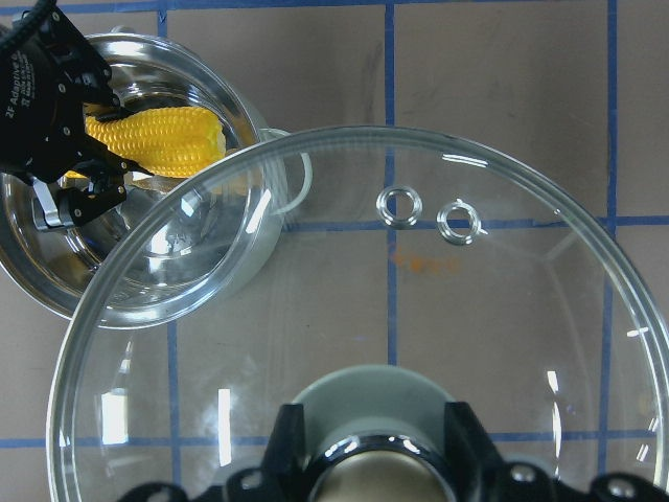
Prompt: Estimate the camera's range to the point at (x=642, y=434).
(1) 0.16 metres (2) 0.51 metres (3) 0.28 metres
Response: (2)

Prompt: Is the camera more than 0.8 metres away from the point at (x=159, y=113)?
(1) Yes (2) No
Response: (2)

Prompt: Which of the point at (x=485, y=381) or the point at (x=120, y=188) is the shorter distance from the camera?
(1) the point at (x=120, y=188) (2) the point at (x=485, y=381)
Response: (1)

